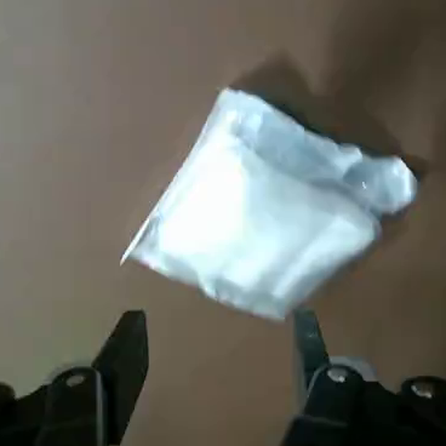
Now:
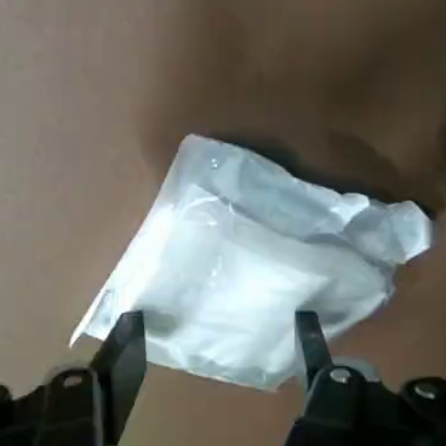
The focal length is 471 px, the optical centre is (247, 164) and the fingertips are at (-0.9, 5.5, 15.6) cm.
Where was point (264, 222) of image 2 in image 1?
[279, 166]
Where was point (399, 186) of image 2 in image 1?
[392, 148]
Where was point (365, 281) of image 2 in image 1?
[356, 223]
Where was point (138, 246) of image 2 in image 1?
[180, 180]
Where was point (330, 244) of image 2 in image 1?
[329, 188]
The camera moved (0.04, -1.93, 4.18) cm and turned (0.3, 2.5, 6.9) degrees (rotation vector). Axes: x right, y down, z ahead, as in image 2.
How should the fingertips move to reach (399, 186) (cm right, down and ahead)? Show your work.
Same point in image 1: (392, 148)
Lens distortion: small
Corrected for the turn = (392, 148) rotated by (-0.3, -2.5, -6.9) degrees = (367, 135)
Shift in y = 135 − 186 = -51 px
Pixels from centre = 135 − 164 = -29 px
Depth = (focal length × move down − pixels from centre × move ahead) / shift = (471 × (-1.93) − (-29) × 4.18) / (-51) = (-909.03 − (-121.22)) / (-51) = -787.81 / (-51) = 15.4 cm
Right of the camera = (x − centre x) × depth / focal length = (399 − 247) × 15.4 / 471 = 5.0 cm
Down from the camera = (y − centre y) × depth / focal length = (186 − 164) × 15.4 / 471 = 0.7 cm
Offset = (right, down, depth) − fingertips = (5.0, 0.7, 15.4) − (-0.9, 5.5, 15.6) = (5.9, -4.8, -0.2) cm
Between the fingers? no
